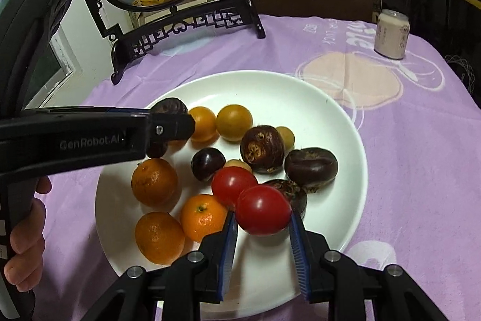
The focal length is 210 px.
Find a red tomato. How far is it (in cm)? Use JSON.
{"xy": [263, 209], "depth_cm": 10.8}
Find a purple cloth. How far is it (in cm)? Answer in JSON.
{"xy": [441, 214], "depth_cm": 13.9}
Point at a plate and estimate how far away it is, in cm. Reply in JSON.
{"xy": [263, 282], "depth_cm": 12.6}
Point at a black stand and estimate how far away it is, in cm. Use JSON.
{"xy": [236, 11], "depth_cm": 40.0}
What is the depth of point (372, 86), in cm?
25.1
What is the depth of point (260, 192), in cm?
11.3
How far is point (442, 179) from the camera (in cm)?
15.7
